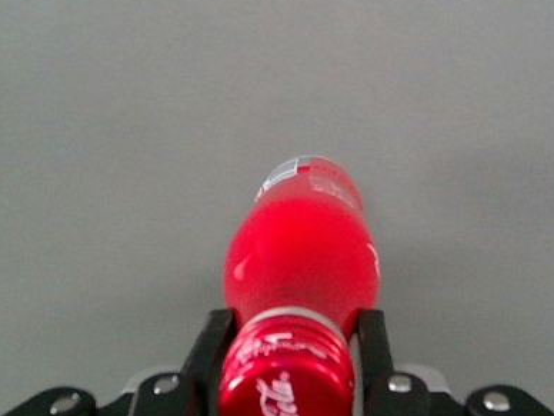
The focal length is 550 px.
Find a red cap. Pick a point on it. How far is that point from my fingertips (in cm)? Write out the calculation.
Where the fingertips would meet: pixel (289, 340), depth ≈ 15.5 cm
Red cap: pixel (286, 389), depth ≈ 10.8 cm
Ahead = object depth - fingertip depth = 10.8 - 15.5 = -4.7 cm
Right of the fingertips ≈ 0.2 cm
Down from the fingertips ≈ -0.6 cm
Distance = √(ahead² + right² + down²) = √((-4.7)² + 0.2² + (-0.6)²) = 4.7 cm
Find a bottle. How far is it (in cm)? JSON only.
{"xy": [303, 272], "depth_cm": 14.5}
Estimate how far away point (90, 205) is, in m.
0.385
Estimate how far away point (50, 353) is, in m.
0.403
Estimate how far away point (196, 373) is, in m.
0.119
